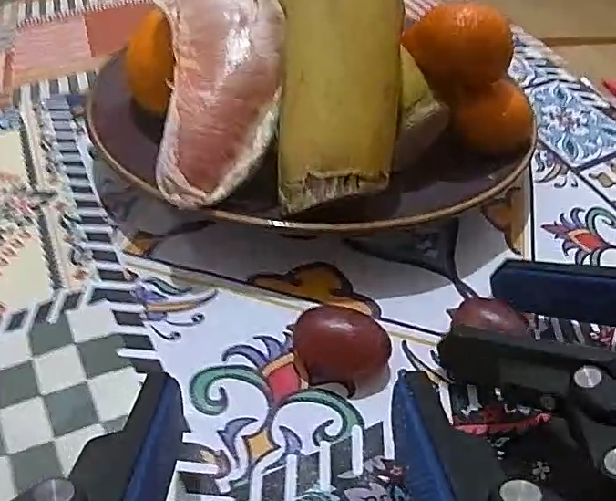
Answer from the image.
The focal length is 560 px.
Estimate how far from the lens the spot at (x=291, y=292) is. I need it in m. Tell me briefly. -> 0.183 m.
So how far away from us is the spot at (x=505, y=86) in this picture? I need it in m. Tell me briefly. -> About 0.198 m from the camera.
Depth-wise, which is further back, the spot at (x=237, y=329) or the spot at (x=526, y=376)? Answer in a sentence. -> The spot at (x=237, y=329), it's more distant.
How far from the camera would you say the spot at (x=515, y=289) is? I need it in m. Answer in a sentence. -> I'd say 0.171 m.
